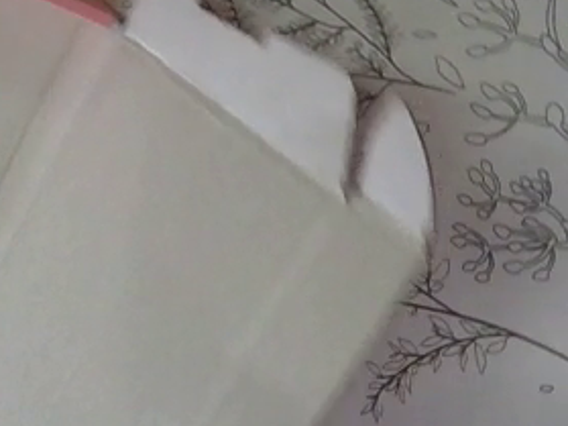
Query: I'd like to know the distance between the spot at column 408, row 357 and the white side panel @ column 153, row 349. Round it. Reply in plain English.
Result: approx 7 centimeters
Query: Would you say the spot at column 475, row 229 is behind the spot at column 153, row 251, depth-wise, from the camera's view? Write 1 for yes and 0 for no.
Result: 0
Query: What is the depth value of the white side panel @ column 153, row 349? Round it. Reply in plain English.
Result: I'd say 23 centimeters.
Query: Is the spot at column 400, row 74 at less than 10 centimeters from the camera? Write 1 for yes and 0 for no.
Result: 0
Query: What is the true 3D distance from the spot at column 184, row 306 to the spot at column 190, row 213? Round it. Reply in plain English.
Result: Approximately 3 centimeters.
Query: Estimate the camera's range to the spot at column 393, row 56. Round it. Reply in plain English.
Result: 22 centimeters or so.
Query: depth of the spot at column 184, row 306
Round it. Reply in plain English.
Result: 23 centimeters.
